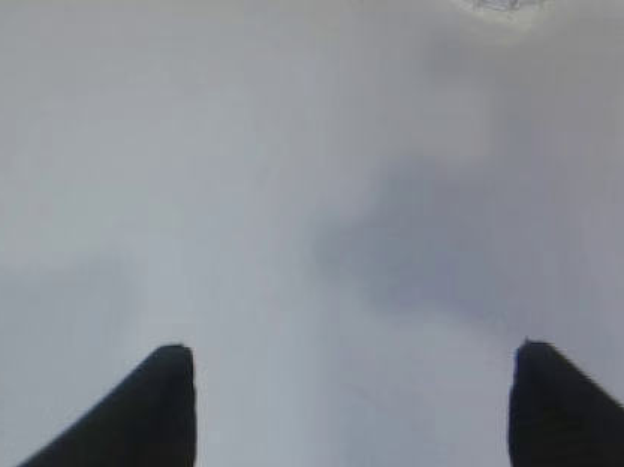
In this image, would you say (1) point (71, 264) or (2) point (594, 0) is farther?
(2) point (594, 0)

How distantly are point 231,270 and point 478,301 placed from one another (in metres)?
0.10

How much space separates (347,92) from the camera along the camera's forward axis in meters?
0.32

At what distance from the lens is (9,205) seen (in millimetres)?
303

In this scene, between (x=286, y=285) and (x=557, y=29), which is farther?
(x=557, y=29)

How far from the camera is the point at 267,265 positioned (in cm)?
30.3

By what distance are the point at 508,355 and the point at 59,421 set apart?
17.6 centimetres

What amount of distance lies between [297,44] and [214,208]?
8.4cm

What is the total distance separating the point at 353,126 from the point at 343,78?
0.076 feet

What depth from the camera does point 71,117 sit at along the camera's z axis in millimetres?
313

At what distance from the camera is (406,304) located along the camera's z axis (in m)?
0.30

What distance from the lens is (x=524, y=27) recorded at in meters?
0.34

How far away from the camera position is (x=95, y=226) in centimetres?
30.3

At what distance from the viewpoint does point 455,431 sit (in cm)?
29.1

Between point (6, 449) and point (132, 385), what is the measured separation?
20.7 cm

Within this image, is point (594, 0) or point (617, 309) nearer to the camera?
point (617, 309)

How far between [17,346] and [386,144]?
6.66 inches

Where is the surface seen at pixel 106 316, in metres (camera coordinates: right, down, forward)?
(-0.080, 0.032, 0.295)

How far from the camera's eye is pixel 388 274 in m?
0.30

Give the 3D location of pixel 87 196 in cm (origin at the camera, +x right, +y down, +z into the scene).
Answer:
(-9.2, -1.5, 30.6)

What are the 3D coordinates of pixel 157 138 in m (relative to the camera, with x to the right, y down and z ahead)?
(-0.065, -0.040, 0.313)
